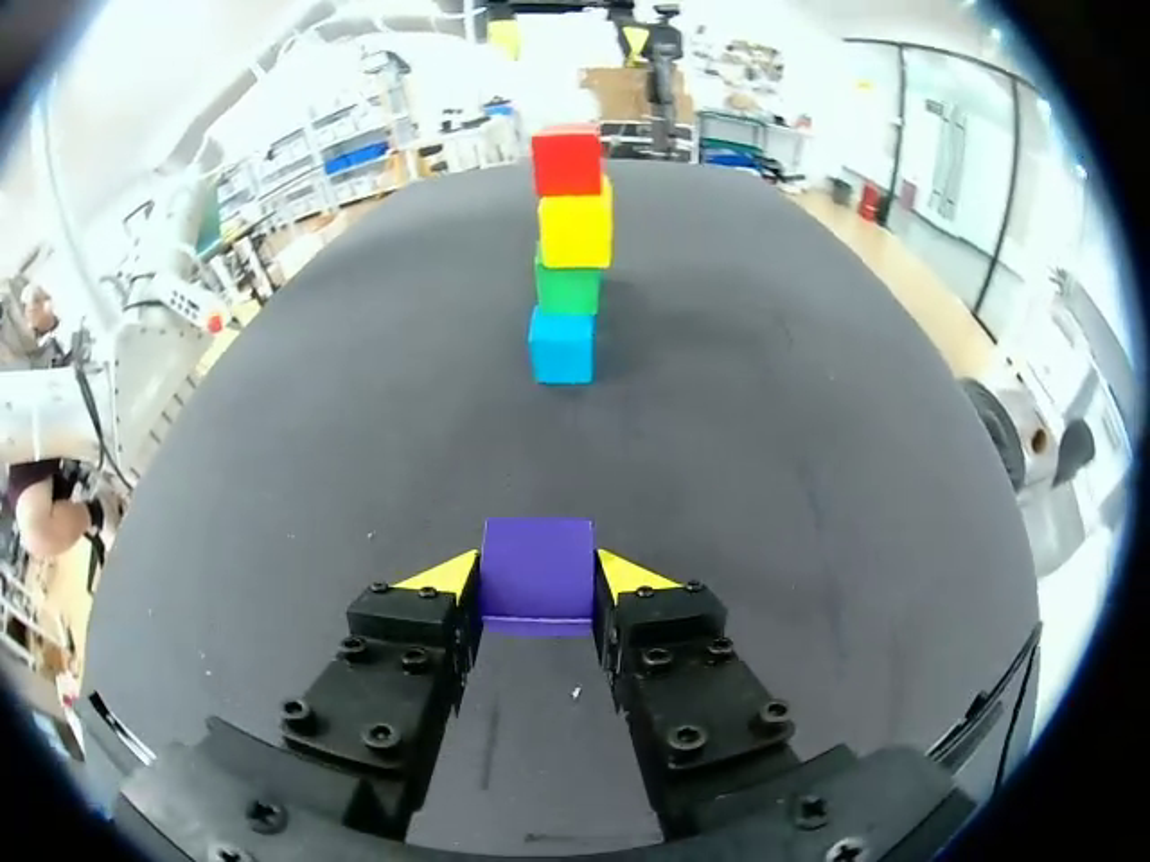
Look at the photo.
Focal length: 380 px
Operator: Let me know the depth of the green cube at <568, 291>.
Robot: 178 millimeters
Operator: which one closer to camera, the red cube at <565, 151> or the blue cube at <561, 340>?
Robot: The red cube
Operator: I want to know how far the purple cube at <536, 561> is from the camera.
Robot: 94 millimeters
Operator: The blue cube at <561, 340> width?
Robot: 32 millimeters
